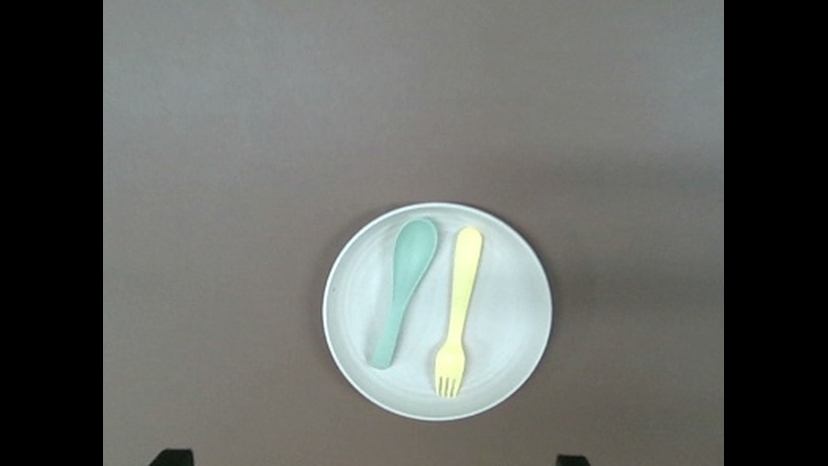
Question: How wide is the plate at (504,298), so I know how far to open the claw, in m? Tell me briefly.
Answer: Approximately 0.203 metres.

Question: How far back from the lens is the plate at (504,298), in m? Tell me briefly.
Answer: Approximately 0.551 metres.

